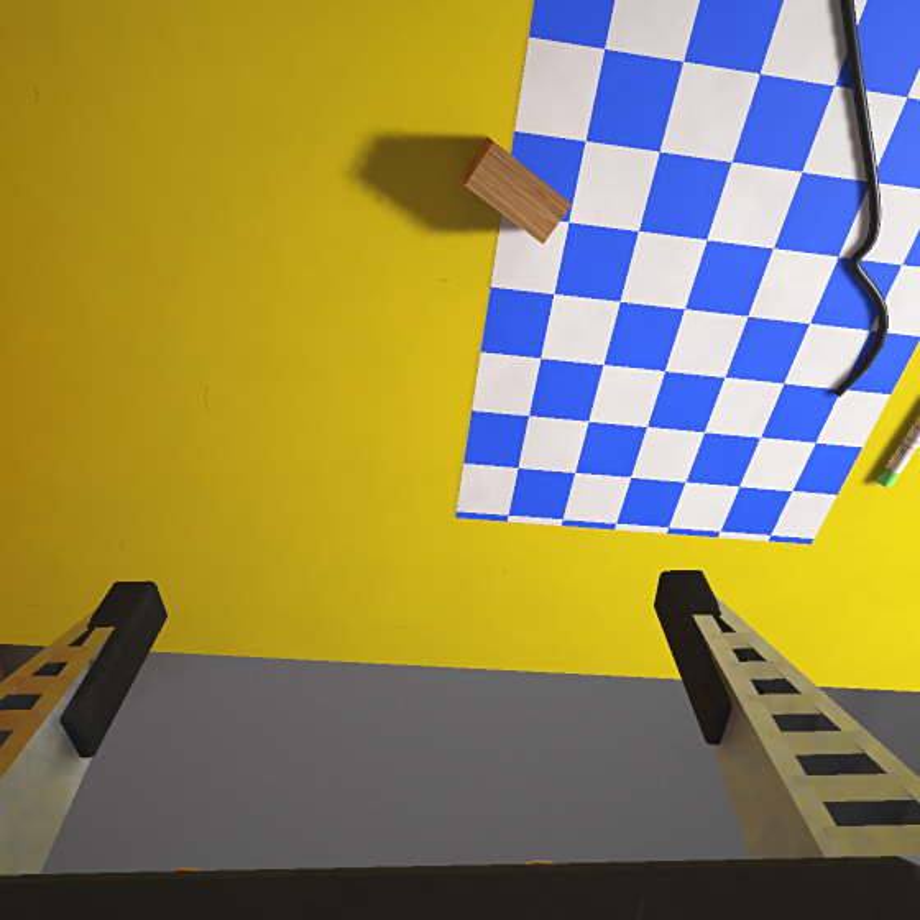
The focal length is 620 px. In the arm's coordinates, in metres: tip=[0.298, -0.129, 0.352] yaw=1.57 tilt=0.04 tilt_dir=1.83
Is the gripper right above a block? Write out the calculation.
Block: pixel (515, 191)
Going straight down, the gripper lands at: (421, 234)
Error right in the picture: about 0.055 m
Error up in the picture: about 0.031 m
Picture right, in the arm's axes = (cos(yaw), sin(yaw)) = (cos(1.57), sin(1.57)) = (0.001, 1.000)
Picture up, in the arm's axes = (-sin(yaw), cos(yaw)) = (-1.000, 0.001)
Move = error right * picture right + error up * picture up = 0.055 * (0.001, 1.000) + 0.031 * (-1.000, 0.001) = (-0.031, 0.055) m
Goal = tip + move = (0.298, -0.129) + (-0.031, 0.055) = (0.267, -0.074) m
Length of the move = sqrt((-0.031)^2 + 0.055^2) = 0.063 m
Lined up (within 0.02 m)? 0.063 >= 0.02, so no
